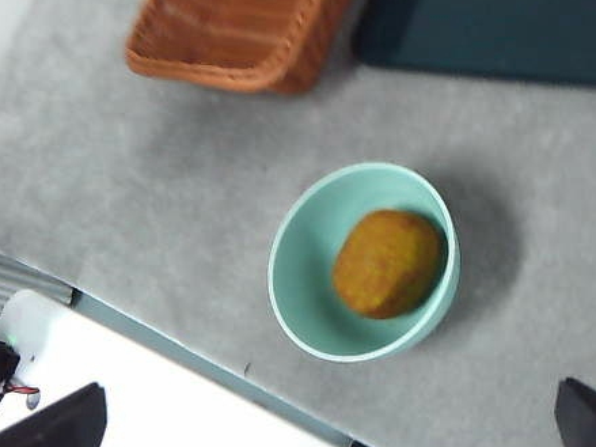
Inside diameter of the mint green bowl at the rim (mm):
112 mm
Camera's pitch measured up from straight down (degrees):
39°
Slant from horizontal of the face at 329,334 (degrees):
67°
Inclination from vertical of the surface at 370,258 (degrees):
86°
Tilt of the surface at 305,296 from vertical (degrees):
24°
